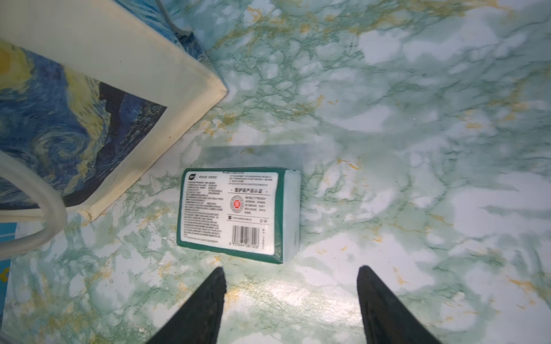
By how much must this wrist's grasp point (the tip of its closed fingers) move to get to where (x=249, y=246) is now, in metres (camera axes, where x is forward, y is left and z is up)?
(0.102, 0.038, -0.024)

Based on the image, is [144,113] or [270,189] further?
[144,113]

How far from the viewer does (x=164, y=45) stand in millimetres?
200

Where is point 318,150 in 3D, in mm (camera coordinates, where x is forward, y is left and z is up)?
(245, -41, 21)

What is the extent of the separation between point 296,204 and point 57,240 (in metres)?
0.519

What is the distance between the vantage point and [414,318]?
0.207 feet

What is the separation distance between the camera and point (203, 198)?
22.3 cm

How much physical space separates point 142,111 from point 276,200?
19.5cm

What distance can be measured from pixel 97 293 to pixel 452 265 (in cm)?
53.9

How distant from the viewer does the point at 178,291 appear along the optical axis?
0.946 ft

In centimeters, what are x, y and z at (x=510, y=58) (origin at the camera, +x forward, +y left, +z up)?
(19.5, -23.0, 10.5)

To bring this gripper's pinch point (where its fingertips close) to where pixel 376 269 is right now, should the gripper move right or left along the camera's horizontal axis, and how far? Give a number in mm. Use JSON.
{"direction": "right", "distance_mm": 98}

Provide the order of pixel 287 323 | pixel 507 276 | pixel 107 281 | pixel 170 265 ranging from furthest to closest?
pixel 107 281 > pixel 170 265 > pixel 287 323 > pixel 507 276

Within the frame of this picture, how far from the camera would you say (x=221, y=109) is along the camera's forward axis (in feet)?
0.979

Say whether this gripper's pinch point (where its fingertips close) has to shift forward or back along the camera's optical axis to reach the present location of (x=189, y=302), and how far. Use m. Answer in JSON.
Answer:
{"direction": "back", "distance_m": 0.026}

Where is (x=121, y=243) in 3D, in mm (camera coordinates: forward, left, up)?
(337, 289, -124)

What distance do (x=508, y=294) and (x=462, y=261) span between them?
41 mm

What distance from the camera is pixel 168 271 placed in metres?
0.298

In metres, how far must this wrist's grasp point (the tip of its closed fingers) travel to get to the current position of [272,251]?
0.099

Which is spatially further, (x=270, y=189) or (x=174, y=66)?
(x=174, y=66)

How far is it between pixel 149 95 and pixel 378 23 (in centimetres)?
29.1

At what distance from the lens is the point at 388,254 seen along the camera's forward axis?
0.210 meters

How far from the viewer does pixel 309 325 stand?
0.226 meters

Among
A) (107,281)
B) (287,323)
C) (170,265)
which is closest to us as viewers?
(287,323)

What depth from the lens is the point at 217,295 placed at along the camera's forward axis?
0.086 m

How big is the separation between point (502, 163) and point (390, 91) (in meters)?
0.126
